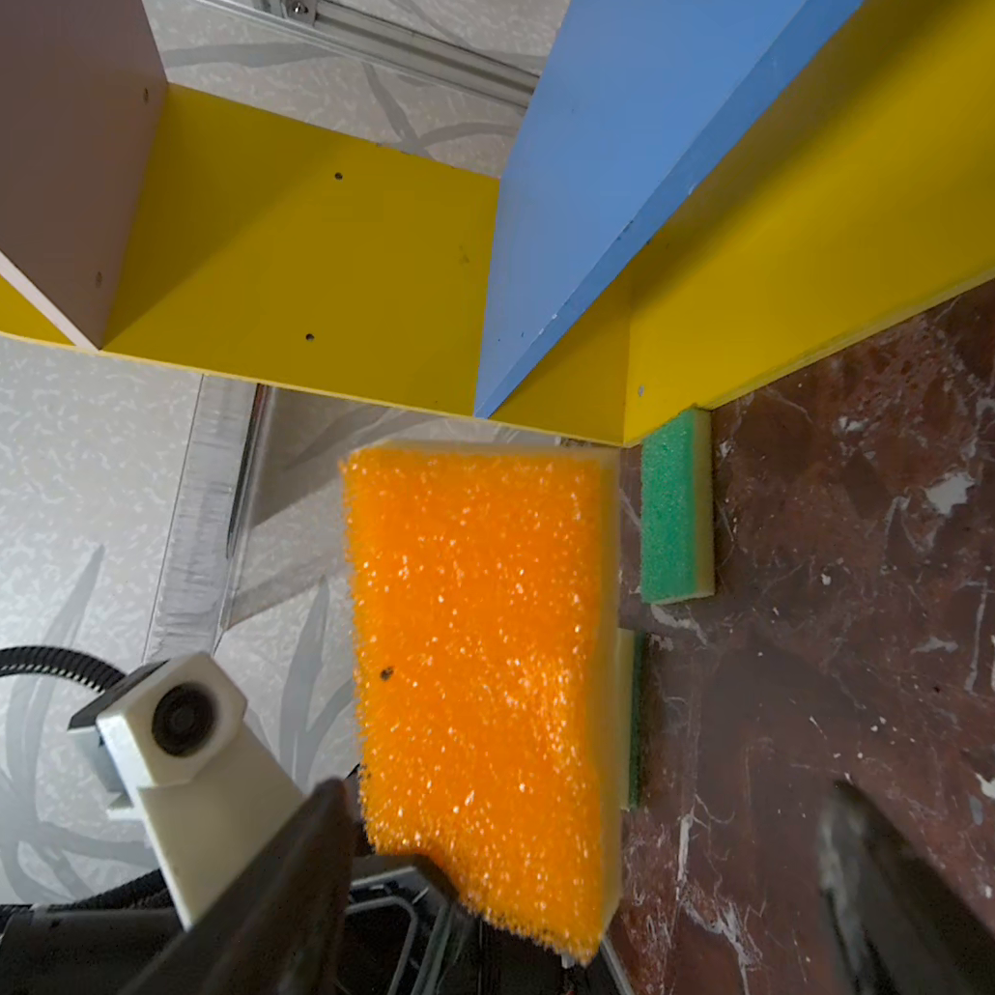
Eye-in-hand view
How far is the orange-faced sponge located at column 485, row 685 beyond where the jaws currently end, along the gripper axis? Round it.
5cm

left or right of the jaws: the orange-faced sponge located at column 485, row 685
left

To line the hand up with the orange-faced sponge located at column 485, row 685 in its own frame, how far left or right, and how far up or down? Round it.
left: 2cm; down: 3cm

